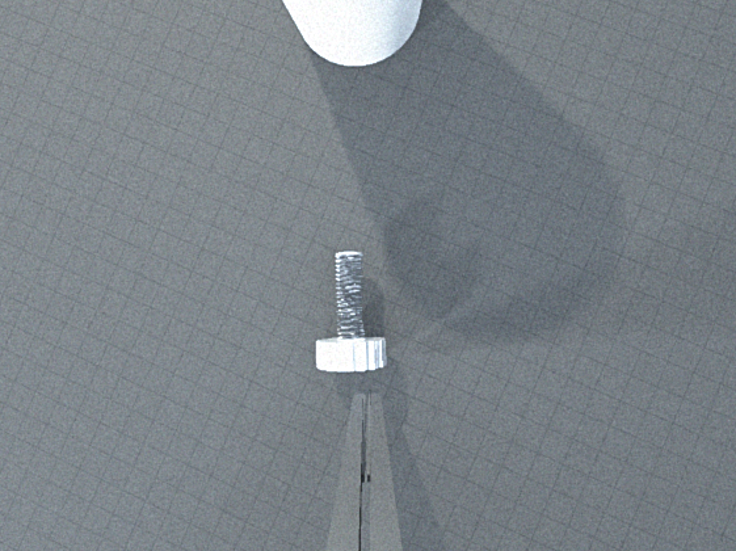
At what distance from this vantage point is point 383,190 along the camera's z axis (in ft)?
0.488

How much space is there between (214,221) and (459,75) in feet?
0.364

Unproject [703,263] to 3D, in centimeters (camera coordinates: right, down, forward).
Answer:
(12.2, -0.5, 13.6)

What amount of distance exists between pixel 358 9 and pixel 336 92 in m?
0.036

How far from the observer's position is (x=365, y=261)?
5.81 inches

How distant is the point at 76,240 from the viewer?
15.9 centimetres

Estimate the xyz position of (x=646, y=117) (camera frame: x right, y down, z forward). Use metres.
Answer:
(0.104, -0.059, 0.142)

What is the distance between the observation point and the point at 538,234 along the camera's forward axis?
142mm

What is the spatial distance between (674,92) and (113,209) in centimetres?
22.1

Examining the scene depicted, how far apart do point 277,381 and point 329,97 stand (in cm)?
11.2

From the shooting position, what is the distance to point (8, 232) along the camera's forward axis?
162 millimetres

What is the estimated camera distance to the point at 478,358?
0.141 meters

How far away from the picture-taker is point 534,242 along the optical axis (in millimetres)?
142

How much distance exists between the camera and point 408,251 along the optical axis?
146mm
